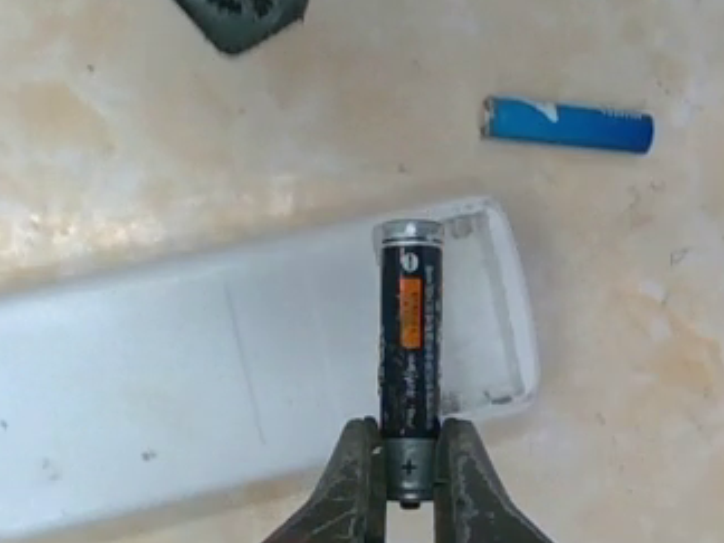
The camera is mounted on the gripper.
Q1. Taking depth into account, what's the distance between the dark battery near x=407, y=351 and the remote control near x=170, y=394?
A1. 3.5 in

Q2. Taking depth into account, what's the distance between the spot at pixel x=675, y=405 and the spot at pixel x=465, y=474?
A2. 5.9 in

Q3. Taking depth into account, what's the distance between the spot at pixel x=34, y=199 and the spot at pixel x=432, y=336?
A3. 4.9 in

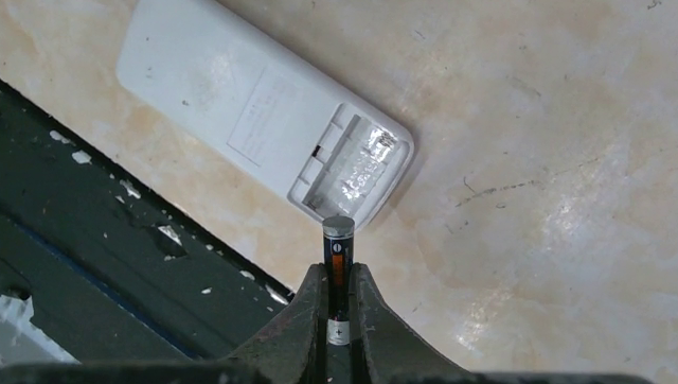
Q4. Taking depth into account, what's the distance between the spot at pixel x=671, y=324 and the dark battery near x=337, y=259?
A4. 5.8 in

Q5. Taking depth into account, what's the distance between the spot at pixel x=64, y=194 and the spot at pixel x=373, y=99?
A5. 7.0 in

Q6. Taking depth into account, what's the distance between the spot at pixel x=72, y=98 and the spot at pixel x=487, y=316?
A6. 9.1 in

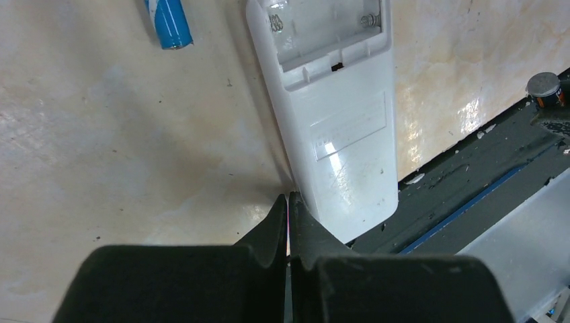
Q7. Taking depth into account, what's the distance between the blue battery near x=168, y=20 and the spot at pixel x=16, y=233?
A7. 3.7 in

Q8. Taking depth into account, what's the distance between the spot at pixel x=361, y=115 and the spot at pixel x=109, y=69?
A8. 3.8 in

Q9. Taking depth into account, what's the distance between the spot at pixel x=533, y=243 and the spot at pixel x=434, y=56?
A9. 12.9 in

